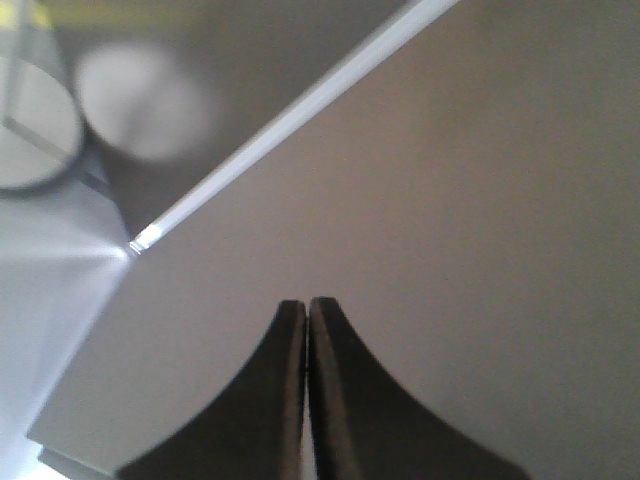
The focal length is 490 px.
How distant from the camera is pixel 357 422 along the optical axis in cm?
6.9

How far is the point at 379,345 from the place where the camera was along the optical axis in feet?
1.203

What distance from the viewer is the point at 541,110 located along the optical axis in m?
0.364

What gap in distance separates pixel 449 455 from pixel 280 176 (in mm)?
609

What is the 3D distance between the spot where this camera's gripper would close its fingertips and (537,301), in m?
0.230

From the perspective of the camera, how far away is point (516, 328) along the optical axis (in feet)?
0.990

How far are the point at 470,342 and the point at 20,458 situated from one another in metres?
0.861

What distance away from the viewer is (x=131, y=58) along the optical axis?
0.756m

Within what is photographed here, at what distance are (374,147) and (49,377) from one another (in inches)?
30.12

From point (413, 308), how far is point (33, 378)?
2.668 feet

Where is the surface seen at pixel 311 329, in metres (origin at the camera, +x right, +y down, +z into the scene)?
(0.001, 0.025, 0.111)

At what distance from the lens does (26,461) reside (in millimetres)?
841

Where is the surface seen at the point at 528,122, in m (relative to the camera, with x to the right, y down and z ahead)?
(0.167, -0.072, 0.369)

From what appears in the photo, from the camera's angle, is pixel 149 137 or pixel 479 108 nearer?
pixel 479 108

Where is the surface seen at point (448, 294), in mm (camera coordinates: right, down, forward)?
(103, 55, 355)

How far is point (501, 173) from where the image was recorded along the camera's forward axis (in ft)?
1.210

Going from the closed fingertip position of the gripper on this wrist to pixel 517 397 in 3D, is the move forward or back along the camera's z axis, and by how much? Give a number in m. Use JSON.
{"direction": "forward", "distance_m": 0.162}

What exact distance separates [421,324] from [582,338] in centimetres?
11.3

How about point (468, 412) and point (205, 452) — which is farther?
point (468, 412)

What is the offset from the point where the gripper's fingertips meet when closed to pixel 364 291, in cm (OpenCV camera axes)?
(5.1, 3.3, 30.3)

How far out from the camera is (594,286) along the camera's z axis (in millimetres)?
276

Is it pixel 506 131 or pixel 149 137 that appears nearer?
pixel 506 131

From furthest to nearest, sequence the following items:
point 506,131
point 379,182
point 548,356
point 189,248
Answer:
point 189,248 → point 379,182 → point 506,131 → point 548,356

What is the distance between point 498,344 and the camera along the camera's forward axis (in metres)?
0.306

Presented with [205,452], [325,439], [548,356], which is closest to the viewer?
[205,452]

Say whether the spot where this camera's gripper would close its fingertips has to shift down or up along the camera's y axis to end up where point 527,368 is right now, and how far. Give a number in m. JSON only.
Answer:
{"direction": "down", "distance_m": 0.057}

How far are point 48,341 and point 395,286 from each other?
78.6 cm
